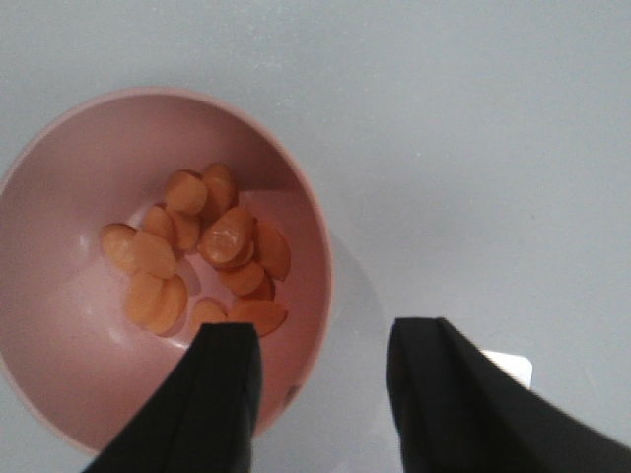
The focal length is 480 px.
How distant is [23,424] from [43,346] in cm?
8.0

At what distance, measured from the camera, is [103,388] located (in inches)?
8.01

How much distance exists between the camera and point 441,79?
0.23 meters

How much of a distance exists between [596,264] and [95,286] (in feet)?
0.74

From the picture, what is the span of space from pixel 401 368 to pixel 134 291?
0.524ft

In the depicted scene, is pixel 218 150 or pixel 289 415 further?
pixel 289 415

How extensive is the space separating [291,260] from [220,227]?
0.04 meters

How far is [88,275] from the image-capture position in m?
0.23

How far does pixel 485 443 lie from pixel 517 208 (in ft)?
0.53

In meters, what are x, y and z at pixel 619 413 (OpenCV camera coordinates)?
(0.133, 0.082, 0.212)

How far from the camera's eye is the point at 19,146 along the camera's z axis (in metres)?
0.25

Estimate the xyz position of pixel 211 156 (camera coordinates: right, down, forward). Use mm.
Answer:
(-44, -30, 213)

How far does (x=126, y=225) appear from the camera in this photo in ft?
0.74

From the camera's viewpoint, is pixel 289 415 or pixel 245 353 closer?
pixel 245 353

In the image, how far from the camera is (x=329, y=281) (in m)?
0.19

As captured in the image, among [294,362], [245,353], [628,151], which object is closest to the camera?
[245,353]

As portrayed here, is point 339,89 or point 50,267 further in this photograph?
point 339,89

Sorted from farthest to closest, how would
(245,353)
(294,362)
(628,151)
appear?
(628,151) → (294,362) → (245,353)

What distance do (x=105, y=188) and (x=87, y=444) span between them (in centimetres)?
10.1

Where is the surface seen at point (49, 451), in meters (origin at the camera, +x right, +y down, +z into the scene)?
(-0.132, 0.114, 0.245)

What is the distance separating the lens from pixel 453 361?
0.305 feet

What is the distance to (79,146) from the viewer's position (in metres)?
0.19

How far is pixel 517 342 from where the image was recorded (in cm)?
21.9
